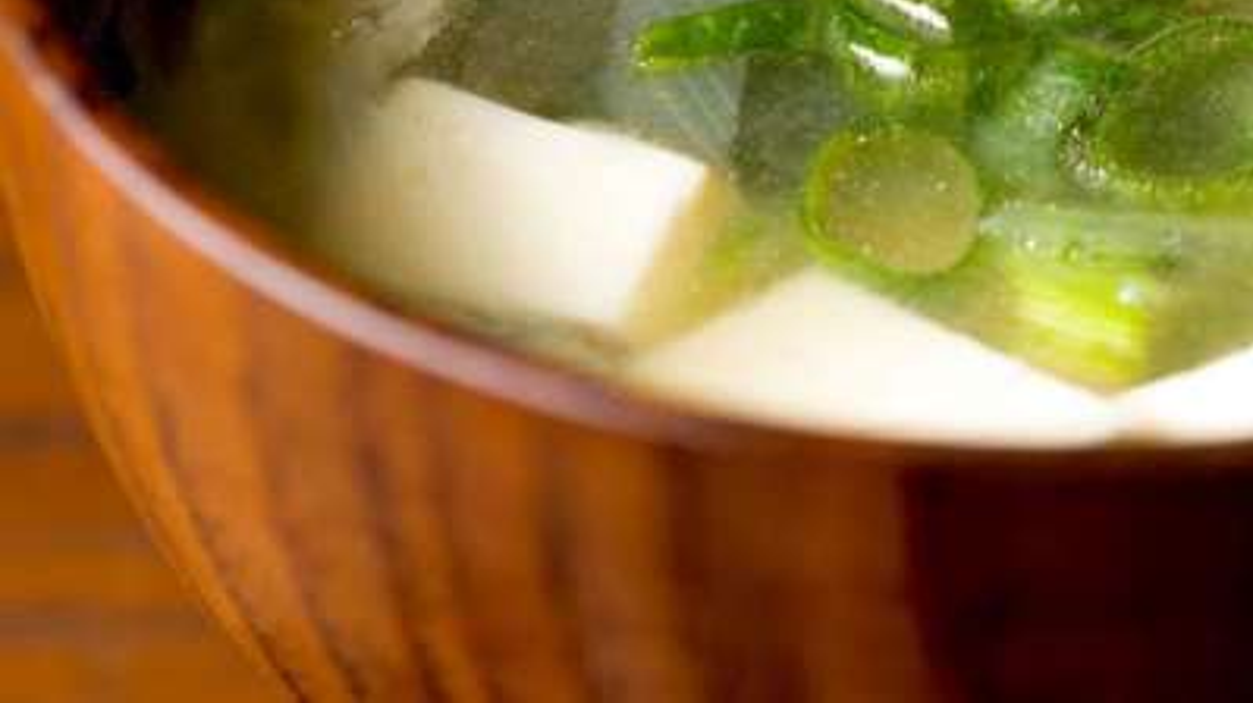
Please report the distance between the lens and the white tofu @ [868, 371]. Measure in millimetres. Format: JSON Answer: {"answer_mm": 260}
